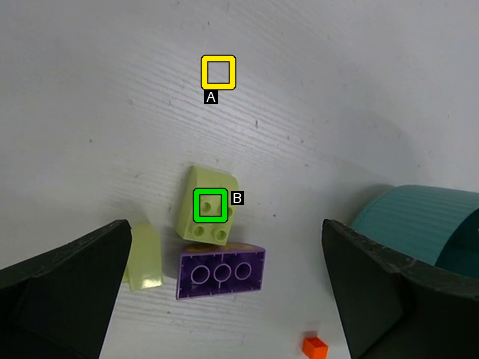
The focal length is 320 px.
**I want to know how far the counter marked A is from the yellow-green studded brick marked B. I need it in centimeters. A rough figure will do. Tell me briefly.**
9 cm or so.

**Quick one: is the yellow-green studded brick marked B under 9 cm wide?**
Yes

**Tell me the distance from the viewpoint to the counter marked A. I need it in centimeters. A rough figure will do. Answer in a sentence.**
It's about 22 cm away.

